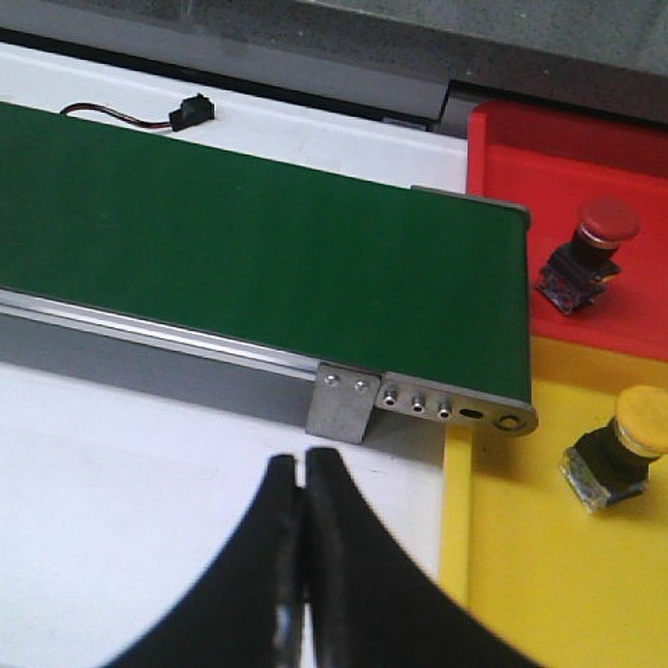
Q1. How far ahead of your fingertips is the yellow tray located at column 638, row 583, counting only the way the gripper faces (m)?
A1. About 0.185 m.

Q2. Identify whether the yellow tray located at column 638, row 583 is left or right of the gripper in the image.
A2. Right.

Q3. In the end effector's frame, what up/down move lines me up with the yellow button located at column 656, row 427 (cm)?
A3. Down 9.6 cm.

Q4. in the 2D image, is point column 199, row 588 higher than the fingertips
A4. Nope.

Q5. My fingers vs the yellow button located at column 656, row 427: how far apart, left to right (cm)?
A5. Right 17.3 cm.

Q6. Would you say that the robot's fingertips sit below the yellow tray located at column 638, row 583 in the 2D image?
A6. Nope.

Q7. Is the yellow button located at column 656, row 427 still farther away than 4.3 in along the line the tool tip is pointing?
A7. Yep.

